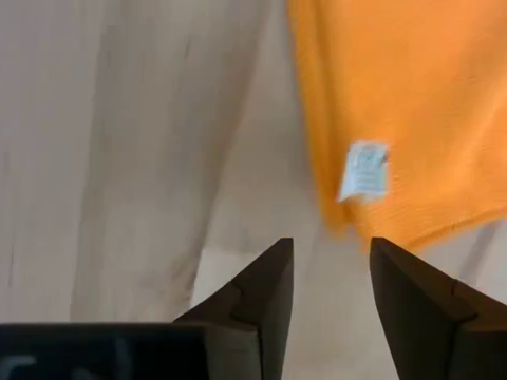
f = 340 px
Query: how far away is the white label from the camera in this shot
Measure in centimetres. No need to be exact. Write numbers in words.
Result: Fifteen centimetres.
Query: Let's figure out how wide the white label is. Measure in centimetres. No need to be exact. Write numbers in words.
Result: Two centimetres.
